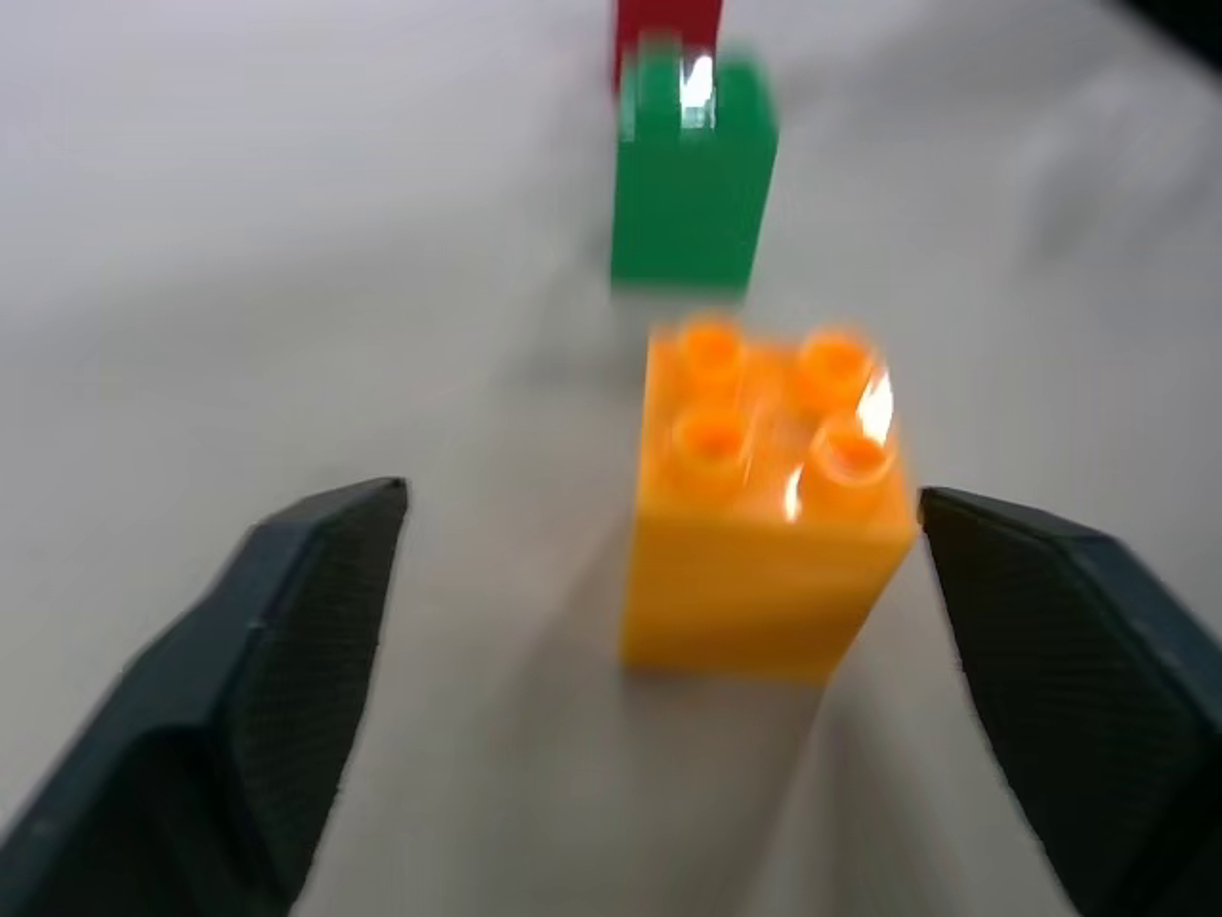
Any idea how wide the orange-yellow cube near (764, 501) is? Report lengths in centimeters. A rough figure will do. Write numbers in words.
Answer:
three centimetres
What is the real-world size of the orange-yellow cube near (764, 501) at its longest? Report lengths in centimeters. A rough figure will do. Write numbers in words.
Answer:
five centimetres
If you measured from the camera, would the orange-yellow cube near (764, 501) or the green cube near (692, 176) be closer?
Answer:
the orange-yellow cube
